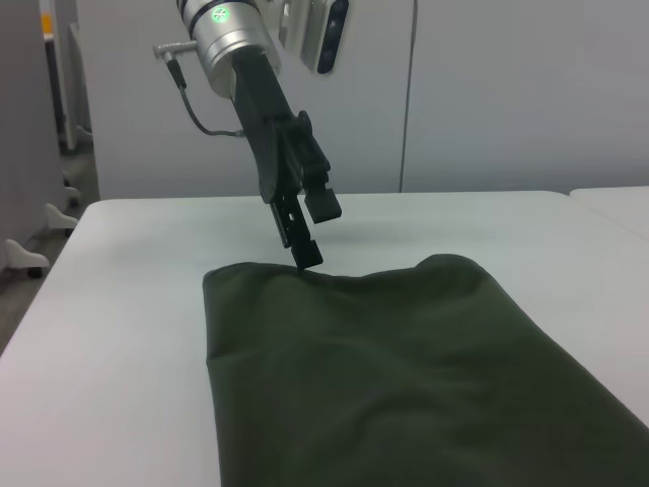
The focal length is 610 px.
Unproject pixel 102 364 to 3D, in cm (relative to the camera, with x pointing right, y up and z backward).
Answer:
(-15.3, -8.1, -41.5)

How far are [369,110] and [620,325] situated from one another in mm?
443

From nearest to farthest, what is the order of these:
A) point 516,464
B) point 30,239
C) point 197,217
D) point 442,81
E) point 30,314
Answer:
point 516,464, point 30,314, point 197,217, point 442,81, point 30,239

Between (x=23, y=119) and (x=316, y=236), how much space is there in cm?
207.0

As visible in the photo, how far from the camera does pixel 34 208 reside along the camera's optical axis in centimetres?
242.6

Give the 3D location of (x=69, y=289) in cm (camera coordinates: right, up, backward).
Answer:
(-21.7, -3.7, -51.4)

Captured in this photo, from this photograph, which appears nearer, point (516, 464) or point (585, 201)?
point (516, 464)

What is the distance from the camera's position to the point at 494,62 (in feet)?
2.641

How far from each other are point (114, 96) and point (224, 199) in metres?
0.185

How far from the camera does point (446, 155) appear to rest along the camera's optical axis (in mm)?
846

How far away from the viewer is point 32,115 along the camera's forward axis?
2405 millimetres

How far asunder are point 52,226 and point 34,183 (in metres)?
0.219

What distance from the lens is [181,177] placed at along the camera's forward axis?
0.809 metres

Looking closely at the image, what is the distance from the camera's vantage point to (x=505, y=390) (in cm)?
38.4

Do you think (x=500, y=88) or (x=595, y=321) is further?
(x=500, y=88)

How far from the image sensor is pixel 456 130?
83.4 centimetres

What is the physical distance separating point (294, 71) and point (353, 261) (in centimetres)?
31.2

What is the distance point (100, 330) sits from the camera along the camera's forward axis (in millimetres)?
456

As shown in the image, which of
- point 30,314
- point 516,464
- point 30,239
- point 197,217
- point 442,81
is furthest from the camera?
point 30,239

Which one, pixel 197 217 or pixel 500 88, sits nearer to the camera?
pixel 197 217

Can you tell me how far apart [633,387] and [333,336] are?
198 mm

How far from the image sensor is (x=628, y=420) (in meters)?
0.360

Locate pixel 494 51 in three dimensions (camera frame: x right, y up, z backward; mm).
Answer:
(211, 250, -799)
